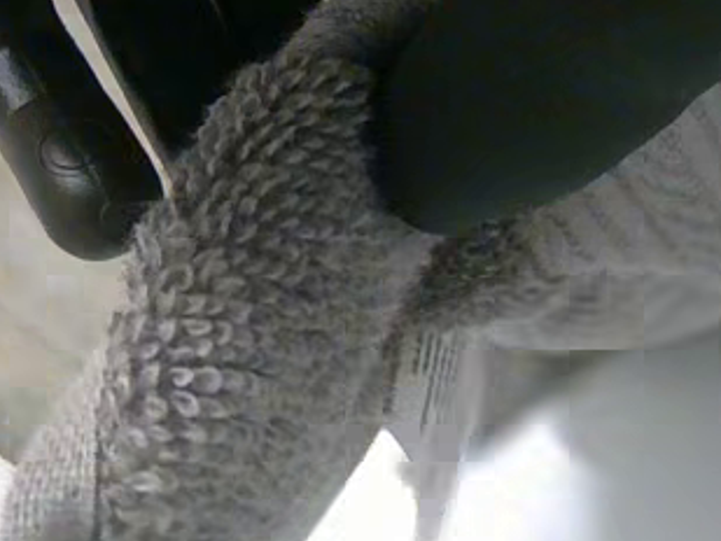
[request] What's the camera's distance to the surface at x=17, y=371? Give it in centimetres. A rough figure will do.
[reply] 68
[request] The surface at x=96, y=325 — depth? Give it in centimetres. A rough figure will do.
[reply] 68
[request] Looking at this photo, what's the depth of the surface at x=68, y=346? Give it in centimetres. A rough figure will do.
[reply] 68
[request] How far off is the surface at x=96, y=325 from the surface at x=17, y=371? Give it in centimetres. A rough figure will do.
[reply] 7
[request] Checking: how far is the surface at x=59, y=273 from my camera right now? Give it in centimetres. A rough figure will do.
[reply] 67
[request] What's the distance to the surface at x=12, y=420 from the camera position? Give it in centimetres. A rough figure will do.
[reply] 69
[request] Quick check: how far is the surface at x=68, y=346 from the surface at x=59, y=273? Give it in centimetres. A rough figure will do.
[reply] 6
